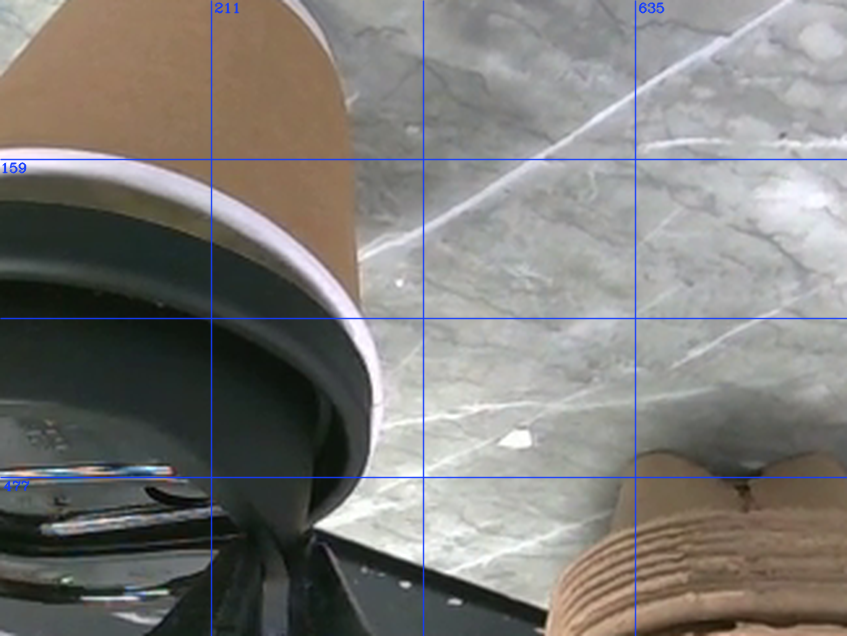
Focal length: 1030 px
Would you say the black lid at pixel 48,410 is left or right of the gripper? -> left
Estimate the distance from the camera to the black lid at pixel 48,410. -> around 4.9 inches
